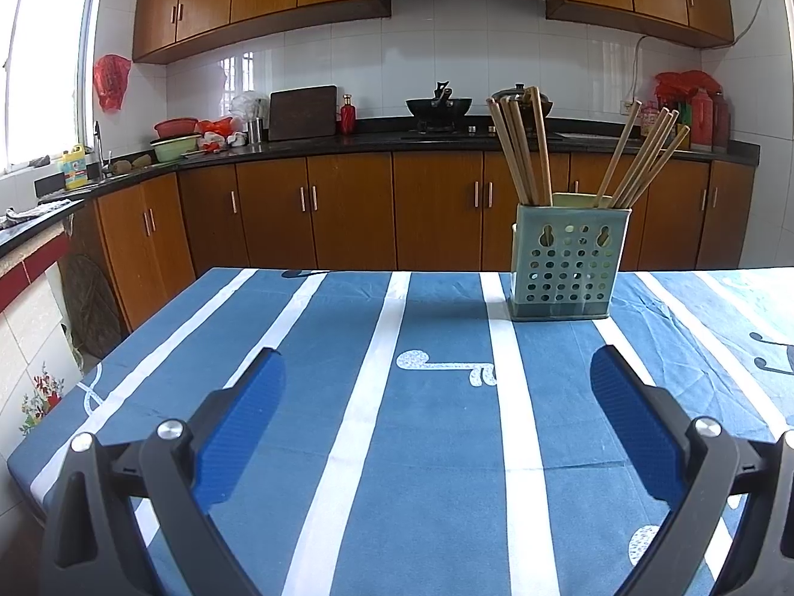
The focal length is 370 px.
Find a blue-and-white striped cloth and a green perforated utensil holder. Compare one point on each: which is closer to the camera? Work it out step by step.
Blue-and-white striped cloth: pixel (439, 468), depth ≈ 23.7 cm
Green perforated utensil holder: pixel (566, 251), depth ≈ 40.3 cm
Compare the depths: 23.7 < 40.3
Answer: blue-and-white striped cloth
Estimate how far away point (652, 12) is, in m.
1.40
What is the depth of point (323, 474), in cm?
22.5
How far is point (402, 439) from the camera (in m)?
0.27
